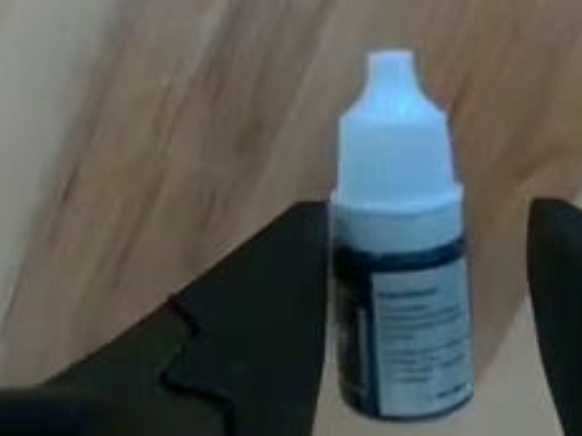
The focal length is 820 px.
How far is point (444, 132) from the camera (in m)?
0.103
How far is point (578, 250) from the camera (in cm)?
8.8
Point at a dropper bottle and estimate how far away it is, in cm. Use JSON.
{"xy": [399, 278], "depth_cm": 9.8}
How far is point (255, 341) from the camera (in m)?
0.068
